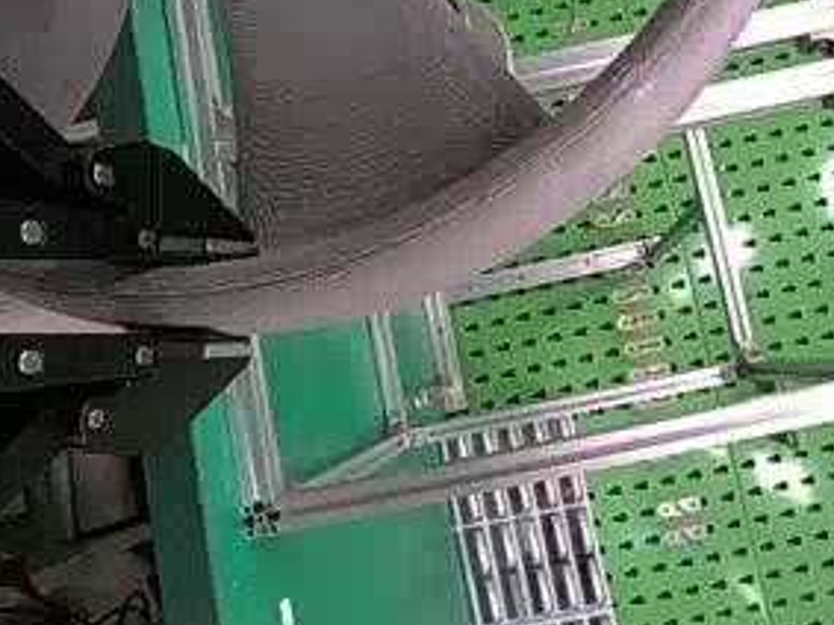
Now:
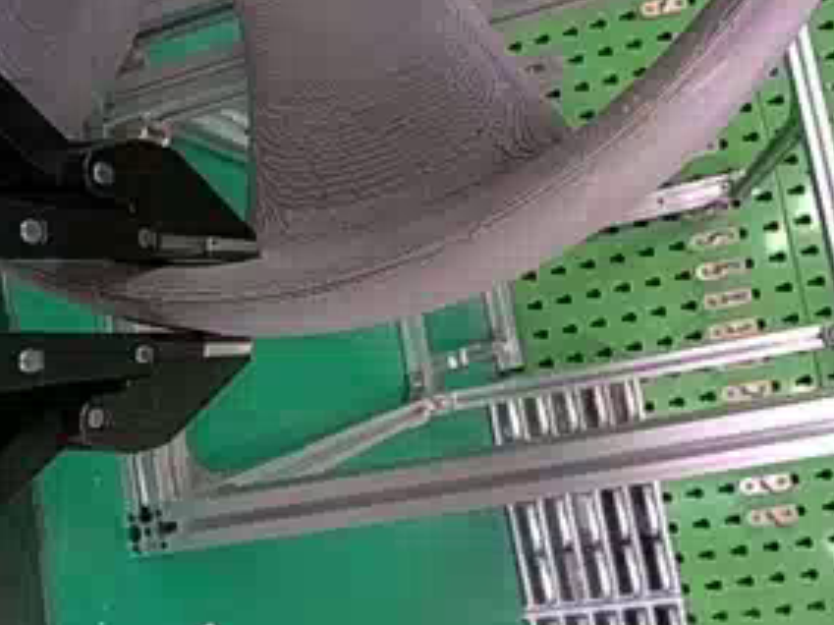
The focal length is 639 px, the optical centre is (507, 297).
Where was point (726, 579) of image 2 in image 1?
[648, 594]
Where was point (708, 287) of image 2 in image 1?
[628, 336]
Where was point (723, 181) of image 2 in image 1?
[639, 246]
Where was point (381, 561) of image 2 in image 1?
[378, 568]
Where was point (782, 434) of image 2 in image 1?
[698, 431]
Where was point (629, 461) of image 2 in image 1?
[605, 451]
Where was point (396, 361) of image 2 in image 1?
[379, 400]
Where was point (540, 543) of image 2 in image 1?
[488, 566]
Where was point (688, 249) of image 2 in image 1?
[610, 303]
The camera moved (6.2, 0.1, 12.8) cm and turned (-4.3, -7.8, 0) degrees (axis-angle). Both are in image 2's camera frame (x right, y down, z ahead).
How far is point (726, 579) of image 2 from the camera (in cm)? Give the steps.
Same point in image 1: (648, 594)
Lens distortion: small
With the camera's turn undone = (648, 594) rotated by (4.3, 7.8, 0) degrees = (737, 548)
Parallax in y = 548 - 579 = -31 px
Pixels from centre = 548 - 297 = 251 px
Depth = (focal length * move down - pixels from centre * move ahead) / parallax = (639 * 0.1 - 251 * 12.8) / (-31) = (63.9 - 3212.8) / (-31) = -3148.9 / (-31) = 101.6 cm
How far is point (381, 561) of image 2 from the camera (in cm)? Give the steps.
Same point in image 1: (378, 568)
Lens distortion: small
With the camera's turn undone = (378, 568) rotated by (4.3, 7.8, 0) degrees = (469, 509)
Parallax in x = 469 - 381 = 88 px
Pixels from centre = 469 - 507 = -38 px
Depth = (focal length * move right - pixels from centre * move ahead) / parallax = (639 * 6.2 - (-38) * 12.8) / 88 = (3961.8 - (-486.4)) / 88 = 4448.2 / 88 = 50.5 cm
